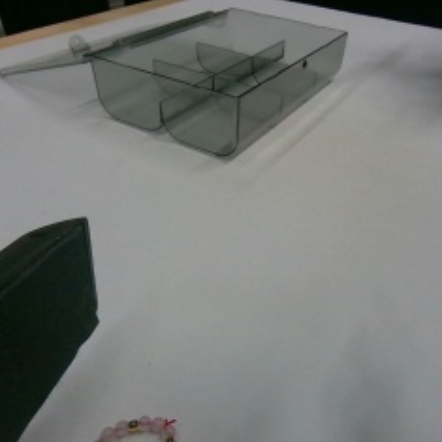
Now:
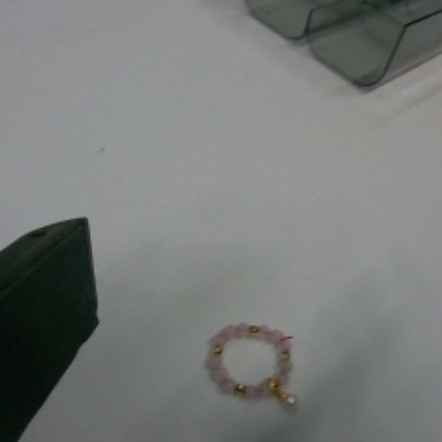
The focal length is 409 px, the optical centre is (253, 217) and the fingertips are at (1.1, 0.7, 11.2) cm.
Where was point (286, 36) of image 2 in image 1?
[147, 129]
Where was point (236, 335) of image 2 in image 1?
[115, 437]
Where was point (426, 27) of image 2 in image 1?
[261, 93]
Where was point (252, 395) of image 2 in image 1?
out of view
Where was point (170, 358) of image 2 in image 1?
out of view
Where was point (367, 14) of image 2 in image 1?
[215, 95]
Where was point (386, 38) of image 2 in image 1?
[232, 110]
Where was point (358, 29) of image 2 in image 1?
[214, 108]
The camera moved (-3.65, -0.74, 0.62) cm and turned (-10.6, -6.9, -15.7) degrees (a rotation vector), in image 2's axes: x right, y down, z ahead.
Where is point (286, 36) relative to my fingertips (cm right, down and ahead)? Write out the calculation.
In image 1: (147, 129)
Lens distortion: small
Without the rotation = (147, 129) rotated by (10.6, 6.9, 15.7) degrees = (232, 29)
Shift in x = 232 - 286 = -54 px
Pixels from centre = 232 - 253 = -21 px
Depth = (focal length * move right - pixels from centre * move ahead) / shift = (409 * (-3.65) - (-21) * 0.62) / (-54) = (-1492.85 - (-13.02)) / (-54) = -1479.83 / (-54) = 27.4 cm
Right of the camera = (x - centre x) * depth / focal length = (286 - 253) * 27.4 / 409 = 2.2 cm
Down from the camera = (y - centre y) * depth / focal length = (36 - 217) * 27.4 / 409 = -12.1 cm
Offset = (right, down, depth) - fingertips = (2.2, -12.1, 27.4) - (1.1, 0.7, 11.2) = (1.1, -12.8, 16.2) cm
Is that point where the fingertips would close? no
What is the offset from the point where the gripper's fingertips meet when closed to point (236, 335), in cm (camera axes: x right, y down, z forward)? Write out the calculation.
In image 1: (115, 437)
Lens distortion: small
Without the rotation = (115, 437) rotated by (10.6, 6.9, 15.7) degrees = (136, 309)
Shift in x = 136 - 236 = -100 px
Pixels from centre = 136 - 253 = -117 px
Depth = (focal length * move right - pixels from centre * move ahead) / shift = (409 * (-3.65) - (-117) * 0.62) / (-100) = (-1492.85 - (-72.54)) / (-100) = -1420.31 / (-100) = 14.2 cm
Right of the camera = (x - centre x) * depth / focal length = (236 - 253) * 14.2 / 409 = -0.6 cm
Down from the camera = (y - centre y) * depth / focal length = (335 - 217) * 14.2 / 409 = 4.1 cm
Offset = (right, down, depth) - fingertips = (-0.6, 4.1, 14.2) - (1.1, 0.7, 11.2) = (-1.7, 3.4, 3.0) cm
Is that point where the fingertips would close? no
